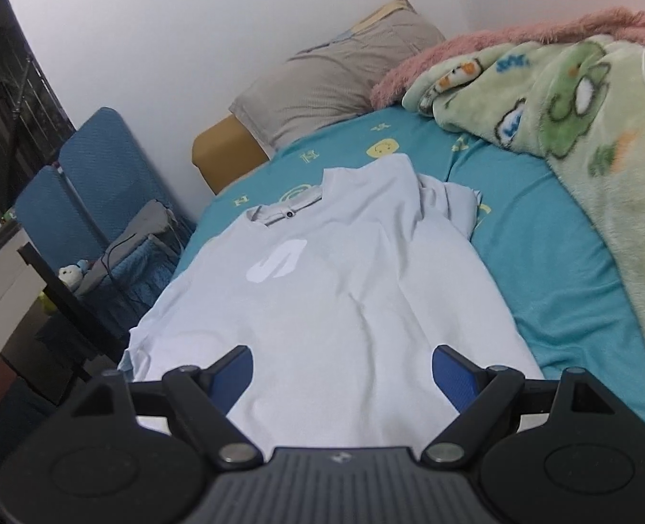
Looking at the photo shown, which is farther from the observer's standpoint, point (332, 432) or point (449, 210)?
point (449, 210)

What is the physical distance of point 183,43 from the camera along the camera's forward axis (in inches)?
40.55

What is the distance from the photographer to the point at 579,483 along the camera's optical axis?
0.038m

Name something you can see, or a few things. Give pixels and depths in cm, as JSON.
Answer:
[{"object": "blanket", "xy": [622, 160], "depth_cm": 20.1}, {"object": "pillow", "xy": [332, 90], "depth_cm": 94.7}, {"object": "bed", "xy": [552, 266], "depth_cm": 29.2}]

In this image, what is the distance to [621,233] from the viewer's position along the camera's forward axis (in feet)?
0.690

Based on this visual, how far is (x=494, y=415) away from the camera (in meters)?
0.066

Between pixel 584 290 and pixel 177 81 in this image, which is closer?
pixel 584 290

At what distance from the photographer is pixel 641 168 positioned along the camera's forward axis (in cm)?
17.6

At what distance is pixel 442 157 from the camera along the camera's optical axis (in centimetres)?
56.1

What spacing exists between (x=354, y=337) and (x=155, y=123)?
4.133ft

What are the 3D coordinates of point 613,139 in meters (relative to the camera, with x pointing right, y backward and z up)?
(0.253, -0.220, 0.110)

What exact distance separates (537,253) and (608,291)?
9.5cm

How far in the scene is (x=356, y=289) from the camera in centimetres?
36.4

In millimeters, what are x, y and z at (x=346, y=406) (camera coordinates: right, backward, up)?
(17, -252, -109)

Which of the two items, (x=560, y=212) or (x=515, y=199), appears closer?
(x=560, y=212)

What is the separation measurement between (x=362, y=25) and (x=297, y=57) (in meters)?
0.241

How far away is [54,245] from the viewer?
1292mm

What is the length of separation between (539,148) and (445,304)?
282 mm
